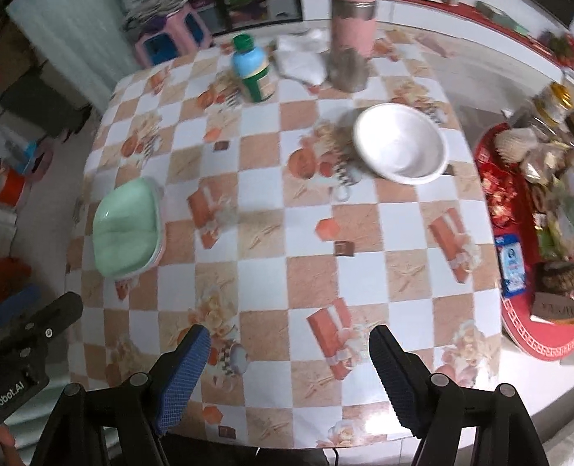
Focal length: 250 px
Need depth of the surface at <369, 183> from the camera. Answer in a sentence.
Along the camera's viewing axis, the surface at <369, 183> is 32.9 centimetres out.
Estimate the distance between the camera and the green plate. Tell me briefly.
The green plate is at a depth of 33.7 centimetres.
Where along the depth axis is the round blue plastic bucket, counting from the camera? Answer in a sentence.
There isn't a round blue plastic bucket in this view.
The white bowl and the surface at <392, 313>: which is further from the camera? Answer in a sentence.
Of the white bowl and the surface at <392, 313>, the more distant from the viewpoint is the white bowl.
